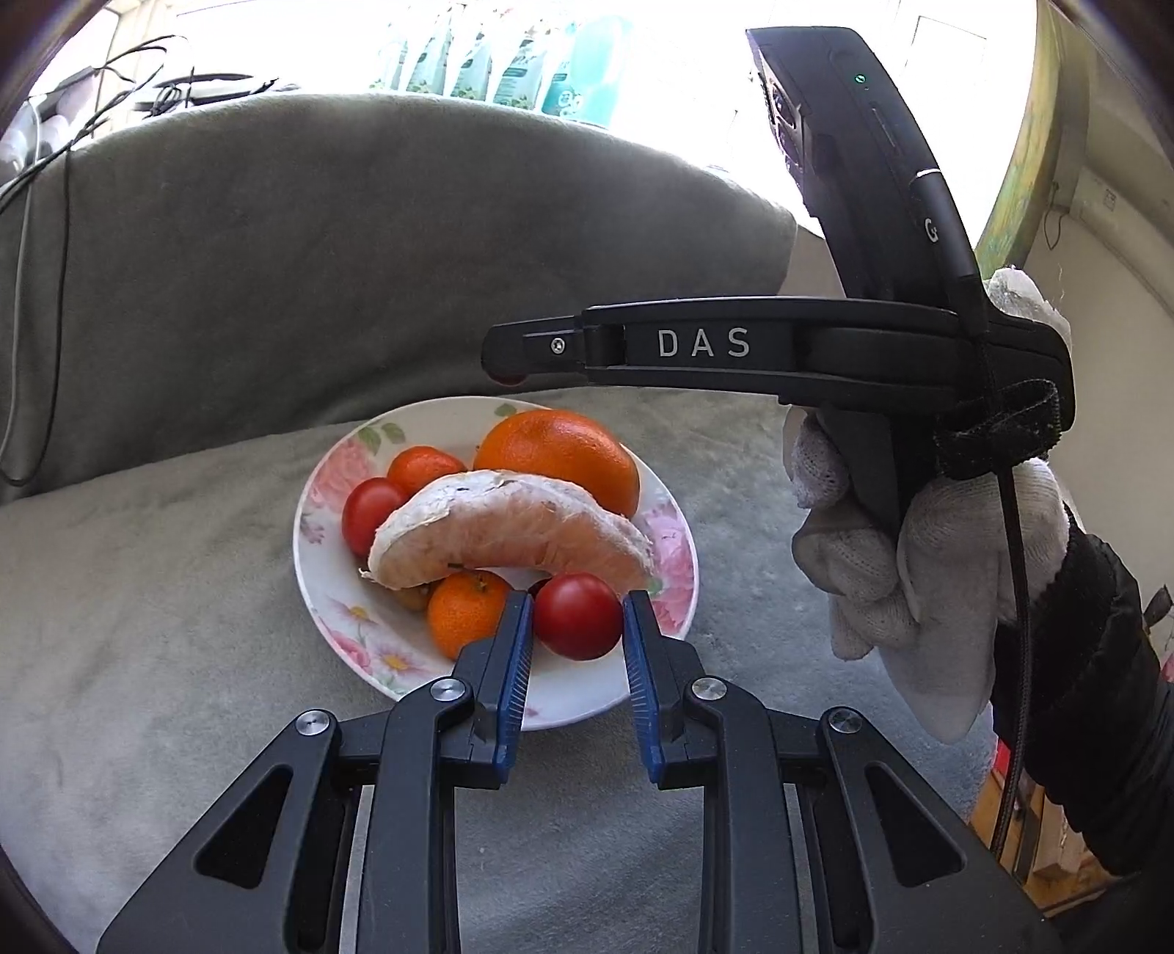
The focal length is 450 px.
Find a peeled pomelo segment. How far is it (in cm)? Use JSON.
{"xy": [475, 518], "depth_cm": 14.8}
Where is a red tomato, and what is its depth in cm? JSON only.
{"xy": [577, 607], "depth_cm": 11.4}
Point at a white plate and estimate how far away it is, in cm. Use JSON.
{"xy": [385, 641], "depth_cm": 14.6}
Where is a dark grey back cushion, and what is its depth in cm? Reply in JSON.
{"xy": [279, 263], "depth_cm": 17.9}
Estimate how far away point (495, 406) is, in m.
0.25
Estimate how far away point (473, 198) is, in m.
0.22
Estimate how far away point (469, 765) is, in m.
0.07
